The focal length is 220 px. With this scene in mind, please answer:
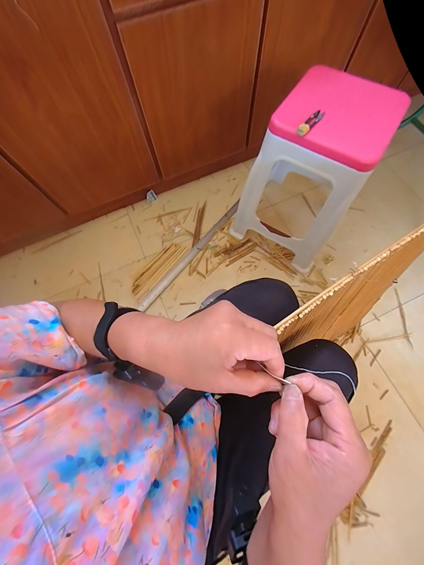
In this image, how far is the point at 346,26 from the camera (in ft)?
2.27

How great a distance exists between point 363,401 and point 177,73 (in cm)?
111.9

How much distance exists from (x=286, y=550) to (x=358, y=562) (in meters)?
0.76

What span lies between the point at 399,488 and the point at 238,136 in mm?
1257

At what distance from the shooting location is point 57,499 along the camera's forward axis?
161mm

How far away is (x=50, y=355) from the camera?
10.03 inches

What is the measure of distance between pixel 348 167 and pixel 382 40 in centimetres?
72.0

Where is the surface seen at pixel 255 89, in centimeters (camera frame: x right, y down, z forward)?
(14.9, -65.8, 75.7)

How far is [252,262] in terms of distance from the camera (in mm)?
872

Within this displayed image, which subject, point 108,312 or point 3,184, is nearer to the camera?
point 108,312

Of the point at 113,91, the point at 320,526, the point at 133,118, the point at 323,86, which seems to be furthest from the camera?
the point at 133,118

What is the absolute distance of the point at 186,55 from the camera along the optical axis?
577 millimetres

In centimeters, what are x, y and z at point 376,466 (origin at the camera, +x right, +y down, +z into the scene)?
(47.7, 53.4, 64.4)

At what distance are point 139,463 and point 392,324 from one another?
35.05 inches

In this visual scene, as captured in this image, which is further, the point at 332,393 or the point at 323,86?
the point at 323,86

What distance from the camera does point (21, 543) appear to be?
134 millimetres

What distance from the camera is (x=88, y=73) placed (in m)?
0.55

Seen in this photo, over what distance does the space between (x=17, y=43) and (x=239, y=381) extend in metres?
0.76

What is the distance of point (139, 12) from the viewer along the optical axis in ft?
1.53

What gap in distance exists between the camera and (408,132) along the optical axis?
101.6cm

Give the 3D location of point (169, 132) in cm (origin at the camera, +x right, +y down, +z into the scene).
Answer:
(-14.4, -51.0, 75.6)

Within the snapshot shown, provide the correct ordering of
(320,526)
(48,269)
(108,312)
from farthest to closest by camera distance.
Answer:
(48,269), (108,312), (320,526)

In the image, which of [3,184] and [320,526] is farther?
[3,184]
